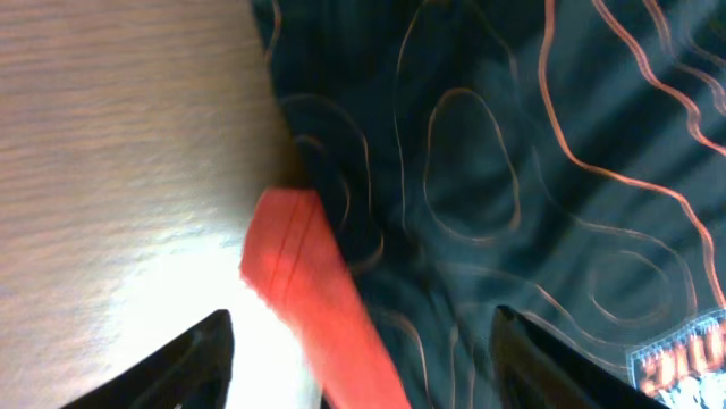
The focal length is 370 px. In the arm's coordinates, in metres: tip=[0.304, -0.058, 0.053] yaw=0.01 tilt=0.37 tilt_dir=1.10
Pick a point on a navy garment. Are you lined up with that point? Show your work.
Navy garment: pixel (507, 124)
Spot straight below the gripper: (343, 297)
Error right in the image ≈ 0.065 m
Error up in the image ≈ 0.060 m
Image right, in the arm's axes = (cos(yaw), sin(yaw)) = (cos(0.01), sin(0.01)) = (1.000, 0.010)
Image up, in the arm's axes = (-sin(yaw), cos(yaw)) = (-0.010, 1.000)
Move = error right × image right + error up × image up = 0.065 × (1.000, 0.010) + 0.060 × (-0.010, 1.000) = (0.064, 0.061) m
Target = tip + move = (0.304, -0.058) + (0.064, 0.061) = (0.368, 0.003) m
Length of the move = √(0.064² + 0.061²) = 0.088 m
Lined up (within 0.02 m)? 0.088 ≥ 0.02, so no
